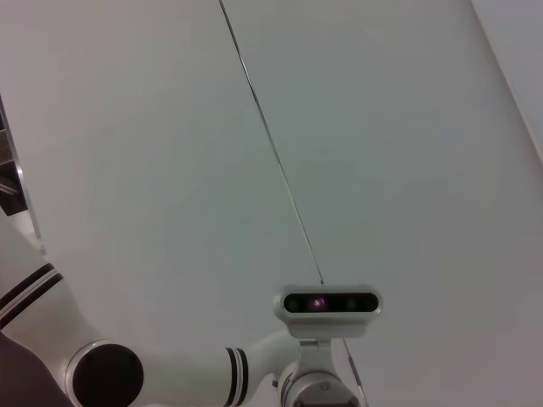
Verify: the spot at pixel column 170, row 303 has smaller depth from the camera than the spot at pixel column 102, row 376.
No

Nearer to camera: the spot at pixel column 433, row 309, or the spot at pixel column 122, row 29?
The spot at pixel column 433, row 309 is closest.

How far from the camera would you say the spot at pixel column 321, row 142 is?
Close to 85.7 centimetres.

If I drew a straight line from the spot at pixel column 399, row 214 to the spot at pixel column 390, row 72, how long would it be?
Estimated: 23.9 centimetres.

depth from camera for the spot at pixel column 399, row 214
Estimated at 82.3 centimetres.

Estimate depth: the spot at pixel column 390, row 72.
Somewhere near 87.6 centimetres.

